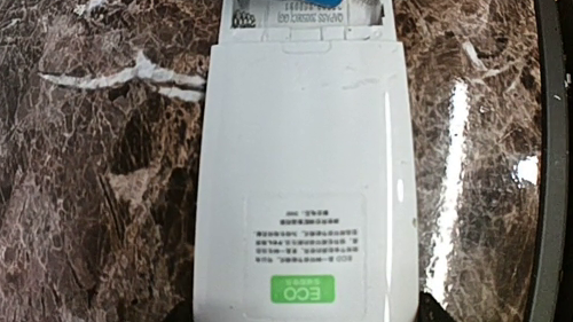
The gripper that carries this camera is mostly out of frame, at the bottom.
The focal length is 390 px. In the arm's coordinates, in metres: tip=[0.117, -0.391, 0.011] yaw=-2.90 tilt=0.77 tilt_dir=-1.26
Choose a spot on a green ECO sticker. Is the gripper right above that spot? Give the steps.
Green ECO sticker: pixel (290, 289)
Spot straight below the gripper: (304, 318)
Gap right in the picture ≈ -0.003 m
Gap up in the picture ≈ 0.009 m
Picture right, in the arm's axes = (cos(yaw), sin(yaw)) = (cos(-2.90), sin(-2.90)) = (-0.971, -0.239)
Picture up, in the arm's axes = (-sin(yaw), cos(yaw)) = (0.239, -0.971)
Move = gap right × picture right + gap up × picture up = -0.003 × (-0.971, -0.239) + 0.009 × (0.239, -0.971) = (0.005, -0.008) m
Goal = tip + move = (0.117, -0.391) + (0.005, -0.008) = (0.122, -0.399) m
Length of the move = √(0.005² + (-0.008)²) = 0.009 m
Lined up (within 0.02 m)? 0.009 < 0.02, so yes
